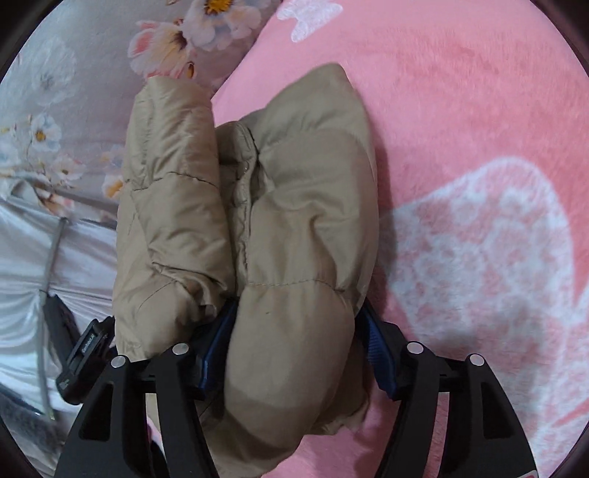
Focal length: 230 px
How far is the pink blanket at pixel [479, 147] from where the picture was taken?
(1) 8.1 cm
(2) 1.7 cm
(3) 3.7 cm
(1)
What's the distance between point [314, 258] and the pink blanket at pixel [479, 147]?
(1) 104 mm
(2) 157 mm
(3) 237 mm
(1)
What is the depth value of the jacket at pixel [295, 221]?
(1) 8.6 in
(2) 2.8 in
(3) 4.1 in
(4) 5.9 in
(3)
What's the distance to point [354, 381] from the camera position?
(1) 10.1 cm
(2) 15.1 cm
(1)
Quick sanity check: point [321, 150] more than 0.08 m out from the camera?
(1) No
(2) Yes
(2)
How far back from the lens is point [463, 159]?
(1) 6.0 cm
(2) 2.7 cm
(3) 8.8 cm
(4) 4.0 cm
(3)
